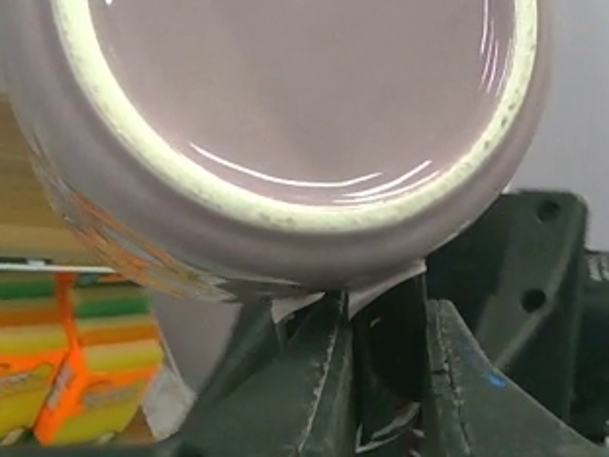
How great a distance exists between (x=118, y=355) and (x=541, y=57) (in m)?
0.583

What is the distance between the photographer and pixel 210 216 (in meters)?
0.105

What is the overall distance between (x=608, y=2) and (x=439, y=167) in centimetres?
56.8

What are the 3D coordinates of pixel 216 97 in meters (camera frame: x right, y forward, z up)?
(-0.012, 0.107, 0.018)

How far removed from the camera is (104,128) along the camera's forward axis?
0.332ft

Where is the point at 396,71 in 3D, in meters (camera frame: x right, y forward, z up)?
(0.014, 0.111, 0.023)

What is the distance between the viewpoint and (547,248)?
0.239 metres

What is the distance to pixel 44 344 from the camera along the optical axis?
0.622 metres

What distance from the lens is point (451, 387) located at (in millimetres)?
95

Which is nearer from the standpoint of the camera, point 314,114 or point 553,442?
point 553,442

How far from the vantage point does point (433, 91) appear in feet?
0.368

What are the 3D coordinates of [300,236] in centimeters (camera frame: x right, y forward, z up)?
(0.0, 10.7, -0.1)

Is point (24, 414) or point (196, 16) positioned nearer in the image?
point (196, 16)

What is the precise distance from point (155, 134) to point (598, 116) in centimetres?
59.1

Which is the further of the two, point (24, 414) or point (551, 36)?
point (24, 414)

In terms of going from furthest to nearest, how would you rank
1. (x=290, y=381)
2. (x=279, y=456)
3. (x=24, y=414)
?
(x=24, y=414), (x=290, y=381), (x=279, y=456)

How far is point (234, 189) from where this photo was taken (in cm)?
10.5

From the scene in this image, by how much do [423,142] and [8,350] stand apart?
55.6cm

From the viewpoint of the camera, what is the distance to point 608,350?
30.7cm

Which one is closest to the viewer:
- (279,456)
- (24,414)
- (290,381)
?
(279,456)

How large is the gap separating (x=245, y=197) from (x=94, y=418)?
24.47 inches

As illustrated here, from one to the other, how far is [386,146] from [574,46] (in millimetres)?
572

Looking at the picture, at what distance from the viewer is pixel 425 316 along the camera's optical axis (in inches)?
5.03
